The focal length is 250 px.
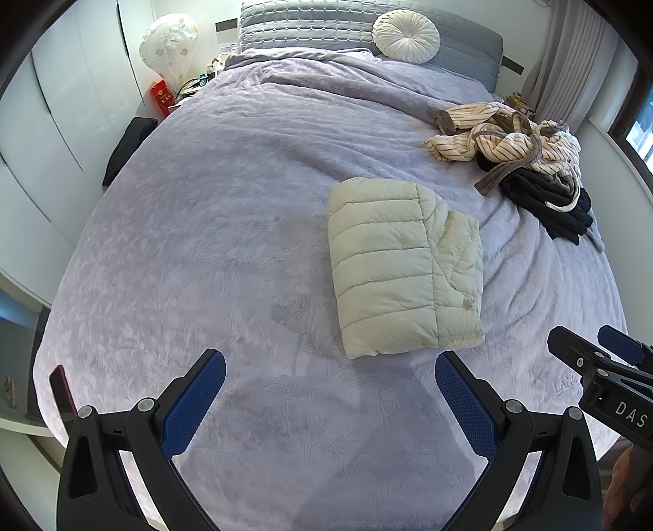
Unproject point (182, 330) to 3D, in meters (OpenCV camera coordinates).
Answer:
(-0.243, 0.086, 0.360)

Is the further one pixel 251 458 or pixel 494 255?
pixel 494 255

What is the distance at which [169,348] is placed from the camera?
0.343 m

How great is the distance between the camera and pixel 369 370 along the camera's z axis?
14.02 inches

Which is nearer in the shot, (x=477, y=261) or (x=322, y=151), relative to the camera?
(x=477, y=261)

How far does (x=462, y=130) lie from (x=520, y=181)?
0.279 meters

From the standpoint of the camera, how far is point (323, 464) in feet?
0.933

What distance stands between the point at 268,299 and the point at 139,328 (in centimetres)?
25.2

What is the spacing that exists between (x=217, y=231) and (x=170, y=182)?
0.250 meters

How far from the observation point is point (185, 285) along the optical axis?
39.8cm

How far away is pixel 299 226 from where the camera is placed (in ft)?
1.533

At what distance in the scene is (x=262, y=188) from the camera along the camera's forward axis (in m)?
0.513

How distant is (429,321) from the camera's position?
0.295m

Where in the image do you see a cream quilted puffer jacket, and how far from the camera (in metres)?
[402,268], 0.330 metres

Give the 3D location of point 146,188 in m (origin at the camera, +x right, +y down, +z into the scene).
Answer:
(-0.484, -0.236, 0.507)

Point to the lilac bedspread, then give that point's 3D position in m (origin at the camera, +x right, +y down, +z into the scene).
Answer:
(212, 228), at (-0.231, -0.098, 0.456)

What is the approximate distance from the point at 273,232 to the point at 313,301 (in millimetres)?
157

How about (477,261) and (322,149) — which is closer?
(477,261)

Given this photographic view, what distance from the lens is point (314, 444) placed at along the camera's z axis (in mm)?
299
